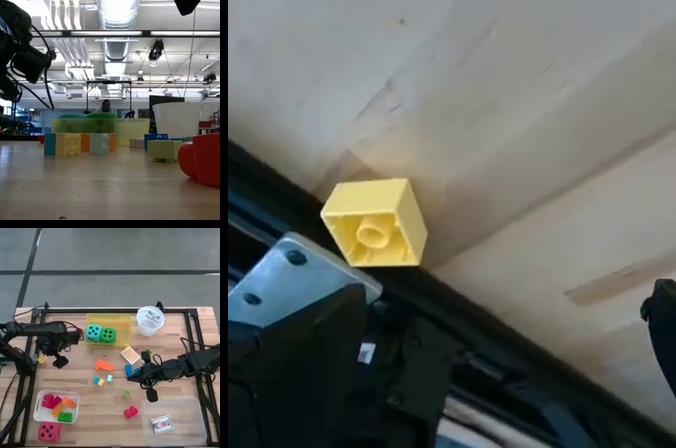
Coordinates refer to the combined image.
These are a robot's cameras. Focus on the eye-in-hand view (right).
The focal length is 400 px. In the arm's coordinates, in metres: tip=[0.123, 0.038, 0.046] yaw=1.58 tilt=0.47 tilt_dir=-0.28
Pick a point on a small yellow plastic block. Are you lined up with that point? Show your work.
Small yellow plastic block: pixel (376, 223)
Where the gripper would land: (517, 162)
Gap right in the image ≈ -0.052 m
Gap up in the image ≈ -0.020 m
Image right, in the arm's axes = (cos(yaw), sin(yaw)) = (cos(1.58), sin(1.58)) = (-0.009, 1.000)
Image up, in the arm's axes = (-sin(yaw), cos(yaw)) = (-1.000, -0.009)
Move = gap right × image right + gap up × image up = -0.052 × (-0.009, 1.000) + (-0.020) × (-1.000, -0.009) = (0.020, -0.052) m
Target = tip + move = (0.123, 0.038) + (0.020, -0.052) = (0.143, -0.014) m
Length of the move = √(0.020² + (-0.052)²) = 0.056 m
Lined up (within 0.02 m)? 0.056 ≥ 0.02, so no
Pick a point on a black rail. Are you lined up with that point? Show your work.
Black rail: pixel (476, 330)
Where the gripper would land: (517, 162)
Gap right in the image ≈ -0.013 m
Gap up in the image ≈ -0.100 m
Image right, in the arm's axes = (cos(yaw), sin(yaw)) = (cos(1.58), sin(1.58)) = (-0.009, 1.000)
Image up, in the arm's axes = (-sin(yaw), cos(yaw)) = (-1.000, -0.009)
Move = gap right × image right + gap up × image up = -0.013 × (-0.009, 1.000) + (-0.100) × (-1.000, -0.009) = (0.100, -0.012) m
Target = tip + move = (0.123, 0.038) + (0.100, -0.012) = (0.223, 0.026) m
Length of the move = √(0.100² + (-0.012)²) = 0.101 m
Lined up (within 0.02 m)? 0.101 ≥ 0.02, so no
